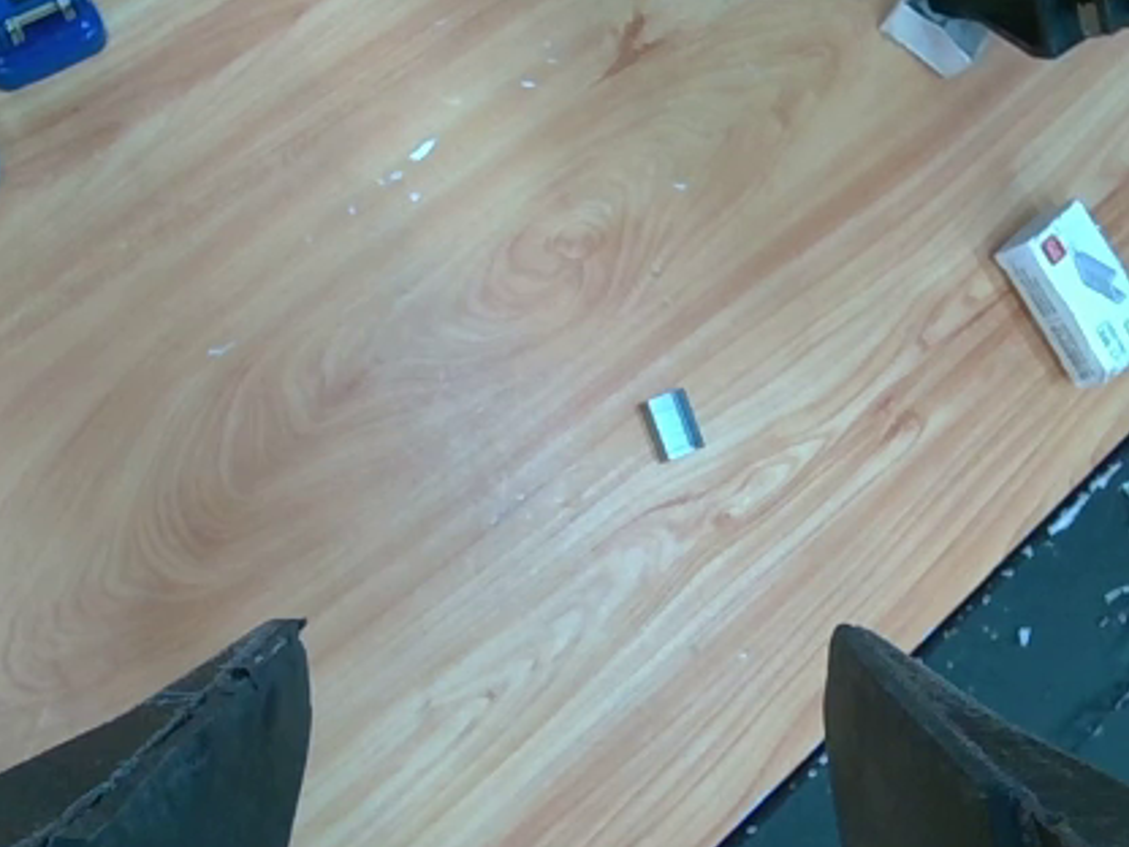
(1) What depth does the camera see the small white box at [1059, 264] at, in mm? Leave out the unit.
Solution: 377
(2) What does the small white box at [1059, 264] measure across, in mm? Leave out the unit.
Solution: 34
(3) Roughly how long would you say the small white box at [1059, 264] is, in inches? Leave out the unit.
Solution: 2.2
